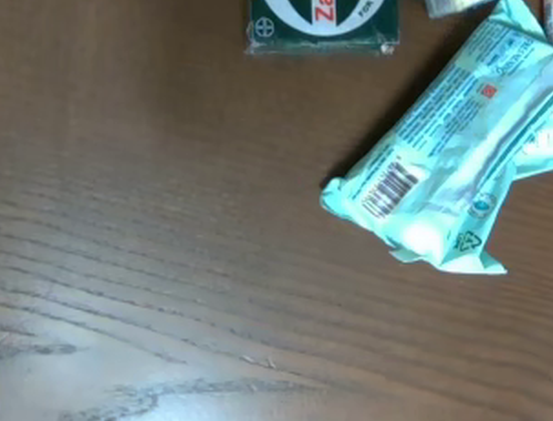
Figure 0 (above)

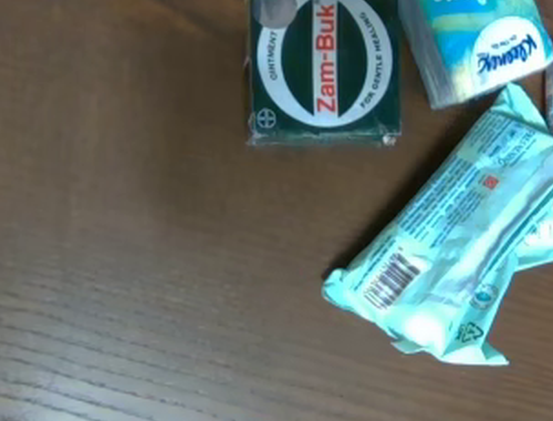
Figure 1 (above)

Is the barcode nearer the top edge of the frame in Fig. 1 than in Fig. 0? no
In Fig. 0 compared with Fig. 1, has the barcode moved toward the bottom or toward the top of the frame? toward the top
